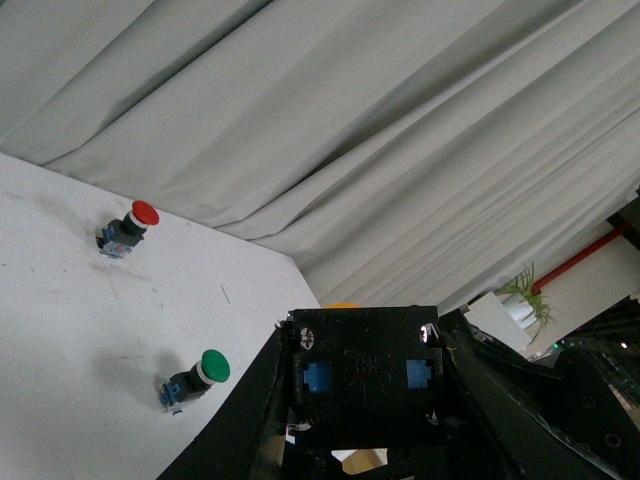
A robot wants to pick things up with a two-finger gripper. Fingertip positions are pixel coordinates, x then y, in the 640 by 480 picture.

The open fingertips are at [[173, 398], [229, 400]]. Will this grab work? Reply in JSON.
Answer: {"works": false, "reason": "slips"}

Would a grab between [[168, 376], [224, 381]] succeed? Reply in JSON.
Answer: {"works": true}

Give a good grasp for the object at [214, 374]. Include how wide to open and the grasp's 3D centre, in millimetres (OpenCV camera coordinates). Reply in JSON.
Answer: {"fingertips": [[181, 357], [212, 402]], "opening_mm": 60, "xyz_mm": [-134, 145, 430]}

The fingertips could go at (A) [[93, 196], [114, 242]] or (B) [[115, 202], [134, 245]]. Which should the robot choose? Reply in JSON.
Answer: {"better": "B", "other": "misses"}

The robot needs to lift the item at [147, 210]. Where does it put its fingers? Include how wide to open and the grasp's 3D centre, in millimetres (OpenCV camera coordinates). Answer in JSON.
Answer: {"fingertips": [[112, 208], [149, 241]], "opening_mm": 59, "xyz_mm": [-238, -25, 500]}

